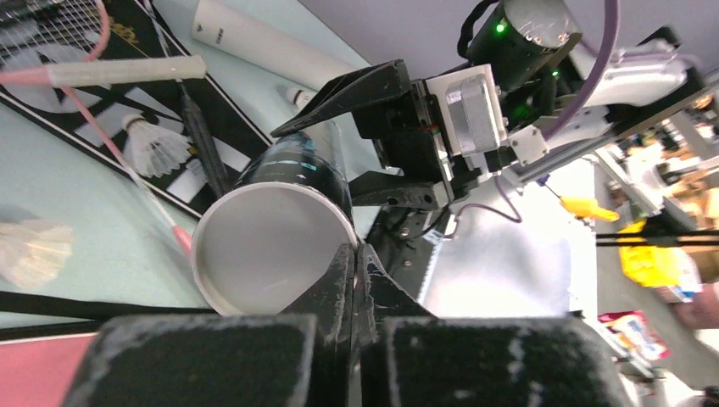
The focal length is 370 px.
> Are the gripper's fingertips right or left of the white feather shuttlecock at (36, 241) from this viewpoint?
right
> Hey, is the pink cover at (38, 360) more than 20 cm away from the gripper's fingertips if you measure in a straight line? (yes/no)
yes
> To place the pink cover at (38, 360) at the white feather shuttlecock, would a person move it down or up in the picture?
up
